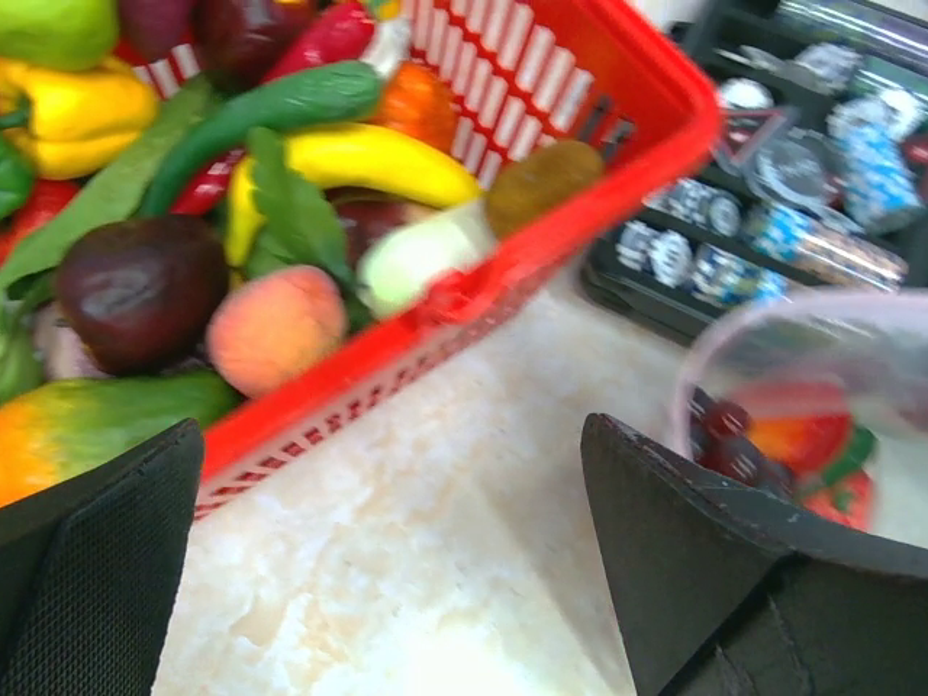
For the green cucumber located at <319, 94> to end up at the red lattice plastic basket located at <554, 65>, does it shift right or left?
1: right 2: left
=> 1: right
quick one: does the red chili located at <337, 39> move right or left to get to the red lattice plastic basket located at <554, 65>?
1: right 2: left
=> 1: right
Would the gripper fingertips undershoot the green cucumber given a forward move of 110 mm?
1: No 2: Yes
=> 2: Yes
